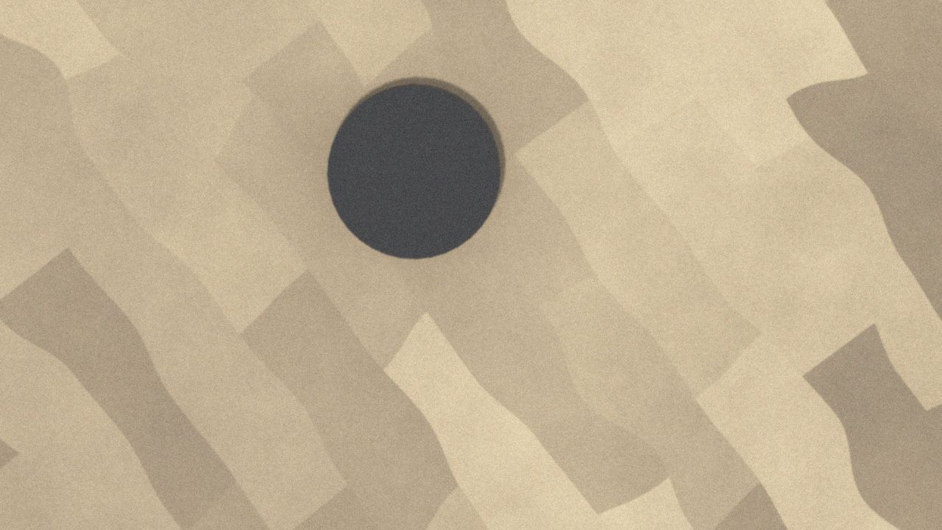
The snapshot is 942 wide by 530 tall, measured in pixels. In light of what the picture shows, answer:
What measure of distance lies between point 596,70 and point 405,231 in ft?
0.192

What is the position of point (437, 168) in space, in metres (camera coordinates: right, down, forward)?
(-0.007, -0.021, 0.901)

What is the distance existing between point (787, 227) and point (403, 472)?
0.104 m

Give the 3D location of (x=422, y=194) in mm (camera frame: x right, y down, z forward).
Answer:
(-11, -16, 902)

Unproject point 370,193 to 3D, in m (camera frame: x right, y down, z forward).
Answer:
(-0.022, -0.016, 0.902)

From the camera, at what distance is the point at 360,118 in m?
0.901

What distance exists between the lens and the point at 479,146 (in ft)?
2.956

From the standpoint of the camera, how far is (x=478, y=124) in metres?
0.901

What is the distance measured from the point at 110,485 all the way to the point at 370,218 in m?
0.088

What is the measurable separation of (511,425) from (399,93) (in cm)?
8.2

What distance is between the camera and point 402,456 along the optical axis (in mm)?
924

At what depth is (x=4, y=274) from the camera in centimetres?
92.1

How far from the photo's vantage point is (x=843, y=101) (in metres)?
0.918

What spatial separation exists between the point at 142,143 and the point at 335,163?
0.158 ft

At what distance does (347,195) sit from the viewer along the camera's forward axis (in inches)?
35.51

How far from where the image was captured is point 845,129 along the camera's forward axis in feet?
3.014

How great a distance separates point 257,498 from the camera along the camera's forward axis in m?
0.925
